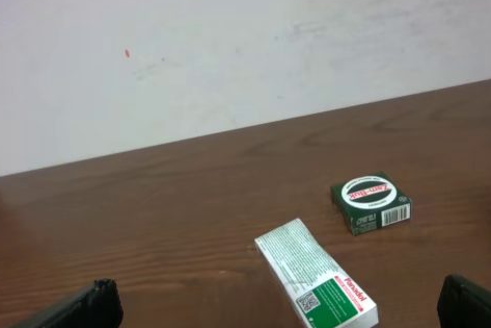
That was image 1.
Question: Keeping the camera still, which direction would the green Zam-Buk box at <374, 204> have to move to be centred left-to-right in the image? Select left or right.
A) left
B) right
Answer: A

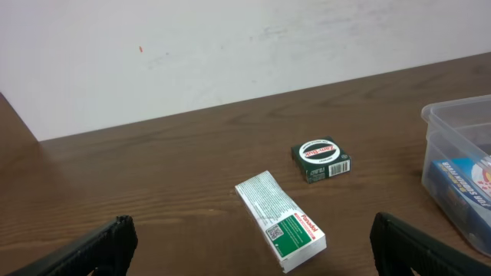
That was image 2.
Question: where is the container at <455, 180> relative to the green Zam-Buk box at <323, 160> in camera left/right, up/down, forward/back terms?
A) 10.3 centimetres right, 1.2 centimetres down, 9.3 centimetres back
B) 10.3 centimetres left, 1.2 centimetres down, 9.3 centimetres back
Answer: A

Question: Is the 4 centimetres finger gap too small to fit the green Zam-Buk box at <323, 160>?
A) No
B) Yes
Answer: B

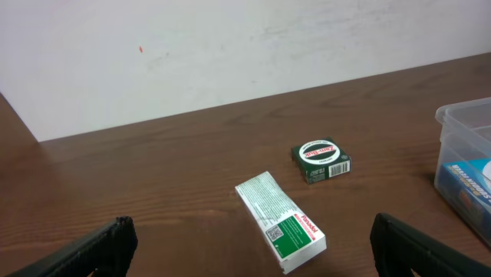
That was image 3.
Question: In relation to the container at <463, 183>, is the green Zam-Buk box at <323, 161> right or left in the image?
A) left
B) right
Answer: A

